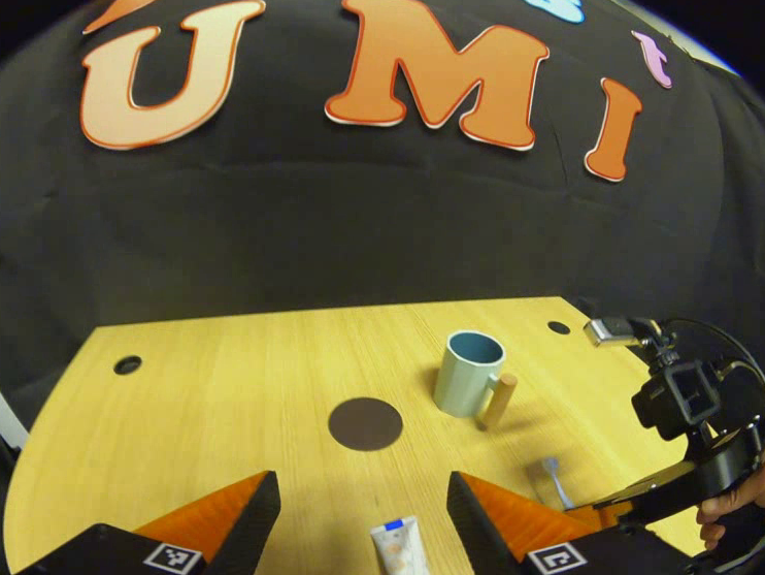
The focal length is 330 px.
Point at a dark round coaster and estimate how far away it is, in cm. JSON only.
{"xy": [366, 423], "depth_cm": 39.8}
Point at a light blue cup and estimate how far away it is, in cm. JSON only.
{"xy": [471, 377], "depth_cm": 37.3}
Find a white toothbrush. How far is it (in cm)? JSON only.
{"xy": [550, 462], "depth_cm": 33.5}
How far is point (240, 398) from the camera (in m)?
0.421
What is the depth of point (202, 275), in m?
0.499
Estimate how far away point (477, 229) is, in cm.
54.8
